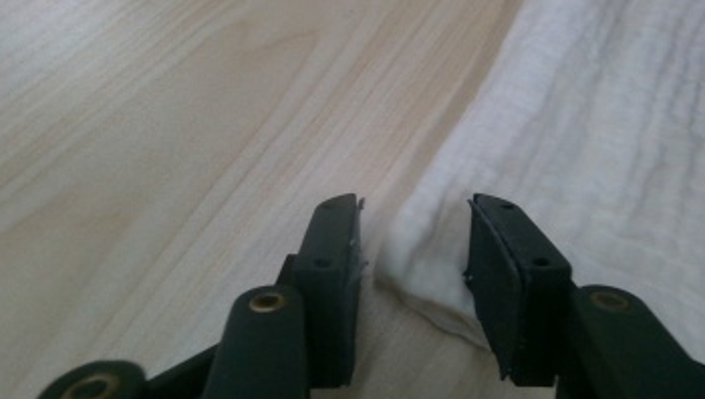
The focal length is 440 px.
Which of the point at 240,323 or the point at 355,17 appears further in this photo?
the point at 355,17

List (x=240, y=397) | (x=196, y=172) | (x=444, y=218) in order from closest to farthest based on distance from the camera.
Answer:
(x=240, y=397)
(x=444, y=218)
(x=196, y=172)

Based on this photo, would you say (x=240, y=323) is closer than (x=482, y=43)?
Yes

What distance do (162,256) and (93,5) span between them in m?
0.093

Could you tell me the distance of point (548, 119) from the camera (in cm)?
12.6

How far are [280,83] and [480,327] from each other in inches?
3.53

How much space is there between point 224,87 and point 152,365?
0.258 feet

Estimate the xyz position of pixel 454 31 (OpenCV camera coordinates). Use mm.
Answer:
(34, -57, 146)

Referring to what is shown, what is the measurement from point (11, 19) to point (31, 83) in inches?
1.11

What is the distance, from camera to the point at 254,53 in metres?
0.139

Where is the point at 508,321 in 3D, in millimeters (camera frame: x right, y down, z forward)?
(27, 21, 73)

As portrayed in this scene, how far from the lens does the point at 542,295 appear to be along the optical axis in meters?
0.068

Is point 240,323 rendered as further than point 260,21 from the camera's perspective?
No

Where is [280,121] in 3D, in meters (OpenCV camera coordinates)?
(-0.021, -0.023, 0.128)

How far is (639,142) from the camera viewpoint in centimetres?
12.4

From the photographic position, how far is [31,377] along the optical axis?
97 millimetres

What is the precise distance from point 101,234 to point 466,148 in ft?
0.322

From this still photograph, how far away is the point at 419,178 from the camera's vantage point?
0.121 m

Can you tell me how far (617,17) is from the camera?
0.147m

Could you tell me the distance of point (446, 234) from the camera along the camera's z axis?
0.094 meters

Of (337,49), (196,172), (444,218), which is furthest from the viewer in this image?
(337,49)

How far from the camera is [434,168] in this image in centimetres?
11.8

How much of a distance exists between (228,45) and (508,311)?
116 millimetres
